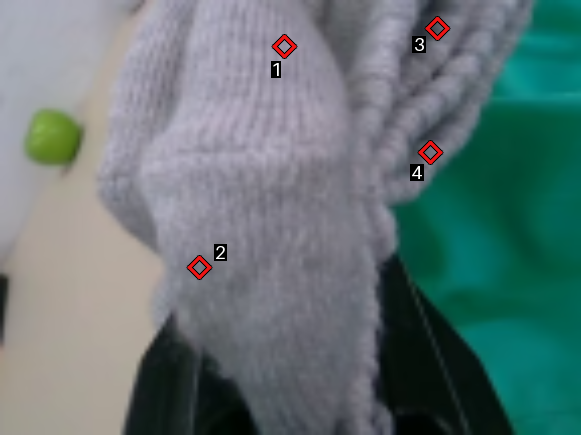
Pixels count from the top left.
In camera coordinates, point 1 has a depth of 60mm.
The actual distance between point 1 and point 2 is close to 28mm.
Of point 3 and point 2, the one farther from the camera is point 3.
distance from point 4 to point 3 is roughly 19mm
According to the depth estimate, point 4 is 81mm from the camera.
